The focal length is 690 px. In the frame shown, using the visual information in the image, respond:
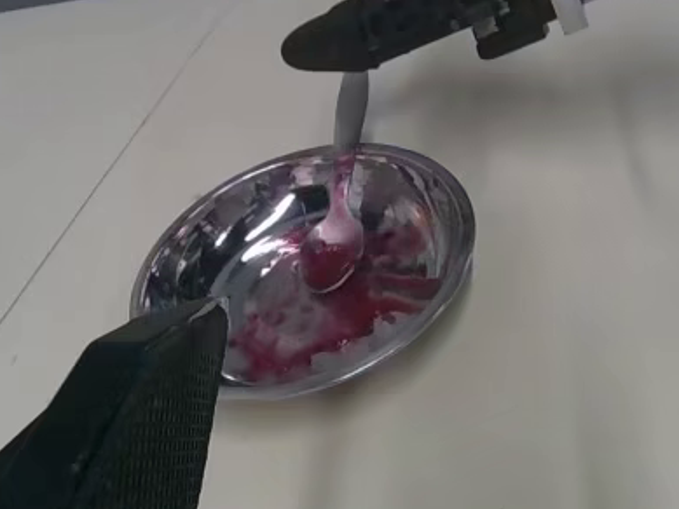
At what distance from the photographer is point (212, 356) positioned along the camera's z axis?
0.097m

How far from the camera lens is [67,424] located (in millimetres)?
66

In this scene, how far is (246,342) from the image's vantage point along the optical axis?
0.277 meters

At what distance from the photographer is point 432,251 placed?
10.82 inches

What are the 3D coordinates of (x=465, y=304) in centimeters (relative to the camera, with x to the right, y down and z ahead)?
(4.8, 1.9, 26.3)

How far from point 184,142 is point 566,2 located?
0.252 metres

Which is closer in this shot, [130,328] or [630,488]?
[130,328]

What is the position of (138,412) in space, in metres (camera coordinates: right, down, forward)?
(-0.020, 0.016, 0.071)

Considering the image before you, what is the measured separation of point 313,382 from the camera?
23.3cm

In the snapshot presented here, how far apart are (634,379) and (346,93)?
0.742 ft

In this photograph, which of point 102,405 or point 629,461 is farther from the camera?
point 629,461

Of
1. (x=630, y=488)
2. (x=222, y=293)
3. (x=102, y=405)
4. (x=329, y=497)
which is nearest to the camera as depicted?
(x=102, y=405)

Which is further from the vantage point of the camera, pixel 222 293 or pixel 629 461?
pixel 222 293

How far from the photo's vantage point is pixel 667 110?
1.021 feet

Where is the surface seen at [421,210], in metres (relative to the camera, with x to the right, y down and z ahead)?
(0.034, -0.018, 0.287)

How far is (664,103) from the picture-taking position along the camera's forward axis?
1.034ft

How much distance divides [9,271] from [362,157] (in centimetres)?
20.2

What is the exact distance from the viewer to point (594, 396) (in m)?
0.218

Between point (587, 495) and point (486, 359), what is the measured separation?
60 millimetres

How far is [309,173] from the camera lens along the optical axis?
31.4cm

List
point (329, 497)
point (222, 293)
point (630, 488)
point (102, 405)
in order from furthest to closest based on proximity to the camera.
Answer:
point (222, 293)
point (329, 497)
point (630, 488)
point (102, 405)

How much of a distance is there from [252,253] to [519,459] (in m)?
0.149

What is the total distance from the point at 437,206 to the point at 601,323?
8.1cm
